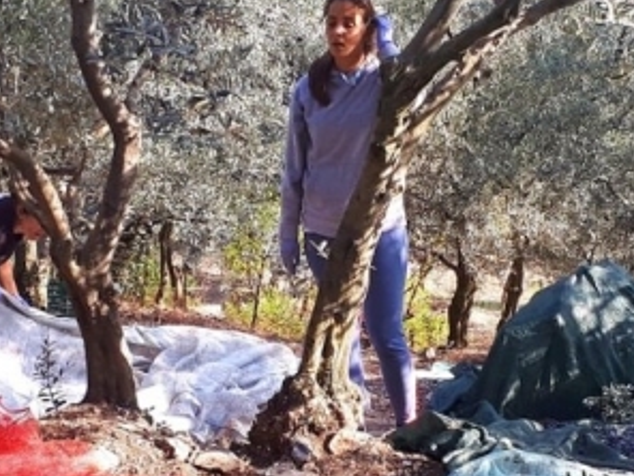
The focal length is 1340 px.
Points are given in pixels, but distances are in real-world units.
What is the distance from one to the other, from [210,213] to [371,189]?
7.21 meters

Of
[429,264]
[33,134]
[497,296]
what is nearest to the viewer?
[33,134]

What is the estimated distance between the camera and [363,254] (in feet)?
16.1

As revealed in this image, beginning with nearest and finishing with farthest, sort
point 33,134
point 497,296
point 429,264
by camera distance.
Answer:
point 33,134, point 429,264, point 497,296

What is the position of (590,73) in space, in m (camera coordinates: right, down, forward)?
(2.13, -1.28, 10.34)

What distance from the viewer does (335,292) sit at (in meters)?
4.94

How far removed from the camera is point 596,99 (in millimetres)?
10684

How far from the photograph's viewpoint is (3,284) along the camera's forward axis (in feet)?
23.6

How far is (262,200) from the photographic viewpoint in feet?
41.3

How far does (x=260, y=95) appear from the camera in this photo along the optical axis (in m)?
10.4

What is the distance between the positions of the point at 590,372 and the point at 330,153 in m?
2.74

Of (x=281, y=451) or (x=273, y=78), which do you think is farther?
(x=273, y=78)

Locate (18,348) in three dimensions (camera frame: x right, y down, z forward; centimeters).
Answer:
(-152, 56, 702)

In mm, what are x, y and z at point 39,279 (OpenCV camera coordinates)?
(-2202, 330, 10928)

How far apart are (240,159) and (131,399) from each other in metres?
5.90

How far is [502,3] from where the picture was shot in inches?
174

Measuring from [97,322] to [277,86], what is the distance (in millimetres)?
5391

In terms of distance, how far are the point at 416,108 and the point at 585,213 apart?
6.93 meters

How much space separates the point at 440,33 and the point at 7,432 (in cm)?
198

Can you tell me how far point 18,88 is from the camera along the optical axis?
6.70 metres

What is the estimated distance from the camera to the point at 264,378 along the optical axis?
22.0ft

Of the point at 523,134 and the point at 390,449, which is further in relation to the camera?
the point at 523,134

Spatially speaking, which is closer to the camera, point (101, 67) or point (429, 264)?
point (101, 67)
